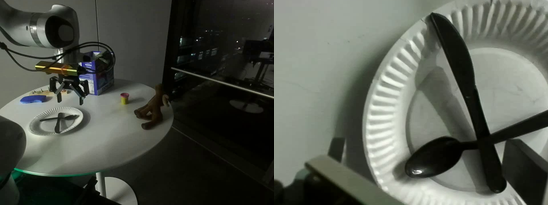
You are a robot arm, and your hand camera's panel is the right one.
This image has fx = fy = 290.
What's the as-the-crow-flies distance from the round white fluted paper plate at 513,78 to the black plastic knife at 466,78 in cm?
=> 5.1 cm.
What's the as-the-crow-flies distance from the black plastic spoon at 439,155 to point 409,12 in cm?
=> 13.0 cm.
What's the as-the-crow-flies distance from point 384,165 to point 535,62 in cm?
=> 16.3 cm.
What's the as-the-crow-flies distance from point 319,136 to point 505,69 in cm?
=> 17.9 cm.
